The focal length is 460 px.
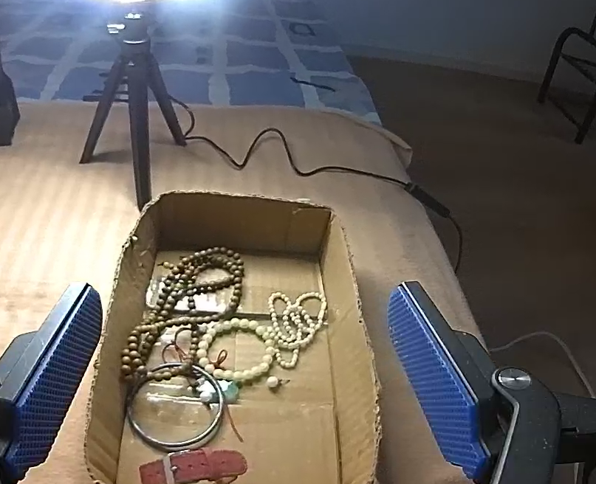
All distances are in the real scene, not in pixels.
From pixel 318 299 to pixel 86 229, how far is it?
0.243 metres

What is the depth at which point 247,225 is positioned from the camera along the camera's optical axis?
1.387 ft

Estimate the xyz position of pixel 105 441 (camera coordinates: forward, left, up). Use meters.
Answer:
(0.260, 0.120, -0.136)

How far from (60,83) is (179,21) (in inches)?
15.29

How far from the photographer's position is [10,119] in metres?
0.497

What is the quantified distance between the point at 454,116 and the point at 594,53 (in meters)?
0.853

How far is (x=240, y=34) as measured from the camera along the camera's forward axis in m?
0.911

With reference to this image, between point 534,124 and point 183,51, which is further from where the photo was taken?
point 534,124

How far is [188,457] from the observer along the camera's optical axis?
238 millimetres

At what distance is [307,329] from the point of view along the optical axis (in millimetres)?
383

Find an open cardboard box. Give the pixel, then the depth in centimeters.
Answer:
(343, 267), 38.1 centimeters

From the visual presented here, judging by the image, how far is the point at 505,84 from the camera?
1.824m

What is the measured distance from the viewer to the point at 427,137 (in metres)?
1.383

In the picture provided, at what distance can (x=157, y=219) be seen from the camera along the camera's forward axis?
1.316 feet

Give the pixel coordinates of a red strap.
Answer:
(192, 470)

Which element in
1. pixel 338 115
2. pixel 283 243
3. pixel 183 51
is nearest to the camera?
pixel 283 243

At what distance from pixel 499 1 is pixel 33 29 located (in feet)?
5.796

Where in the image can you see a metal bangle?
(173, 407)

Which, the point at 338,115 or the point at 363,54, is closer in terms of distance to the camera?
the point at 338,115

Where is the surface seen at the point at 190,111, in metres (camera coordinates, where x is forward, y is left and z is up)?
(0.618, 0.153, 0.185)
